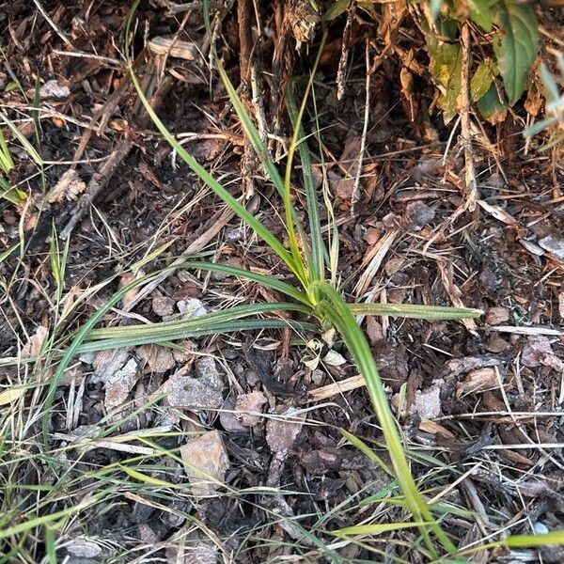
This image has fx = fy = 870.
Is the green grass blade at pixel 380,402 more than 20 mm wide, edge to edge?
No.
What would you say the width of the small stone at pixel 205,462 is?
About 3 cm, judging by the image.
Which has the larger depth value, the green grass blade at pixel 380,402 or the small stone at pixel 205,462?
The small stone is further.
